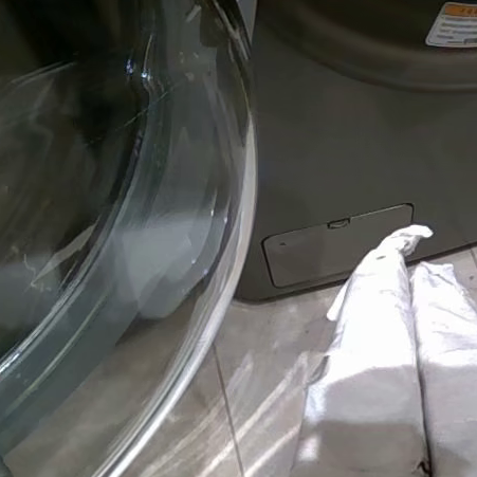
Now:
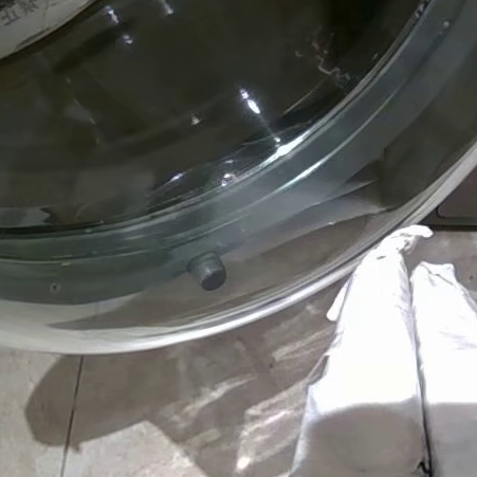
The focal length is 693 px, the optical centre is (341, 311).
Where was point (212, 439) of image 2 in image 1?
out of view
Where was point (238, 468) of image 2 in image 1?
out of view
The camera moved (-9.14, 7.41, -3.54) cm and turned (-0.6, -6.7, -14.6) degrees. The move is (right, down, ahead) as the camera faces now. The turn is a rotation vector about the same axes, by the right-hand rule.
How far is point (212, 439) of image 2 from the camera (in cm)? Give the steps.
Match in image 1: out of view, so can't triangulate
Estimated depth ≈ 79.9 cm
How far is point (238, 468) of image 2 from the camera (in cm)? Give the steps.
Match in image 1: out of view, so can't triangulate
Estimated depth ≈ 78.4 cm
